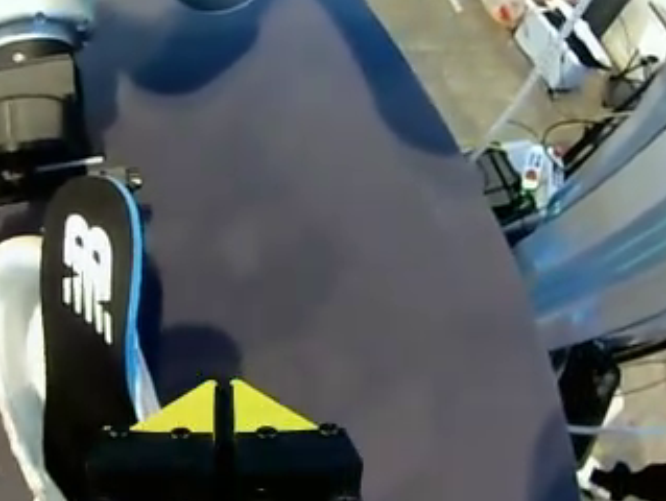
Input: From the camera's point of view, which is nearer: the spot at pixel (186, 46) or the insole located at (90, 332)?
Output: The insole located at (90, 332).
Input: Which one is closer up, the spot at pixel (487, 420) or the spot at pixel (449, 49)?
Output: The spot at pixel (487, 420).
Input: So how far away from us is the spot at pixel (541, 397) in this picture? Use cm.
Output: Roughly 36.8 cm.
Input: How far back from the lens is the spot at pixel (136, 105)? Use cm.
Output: Roughly 35.7 cm.
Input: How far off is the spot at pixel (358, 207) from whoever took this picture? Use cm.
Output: Roughly 38.1 cm.
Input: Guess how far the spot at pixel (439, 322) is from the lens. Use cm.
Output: Roughly 36.4 cm.
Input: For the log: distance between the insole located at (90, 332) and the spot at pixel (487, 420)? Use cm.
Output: Roughly 31.6 cm.
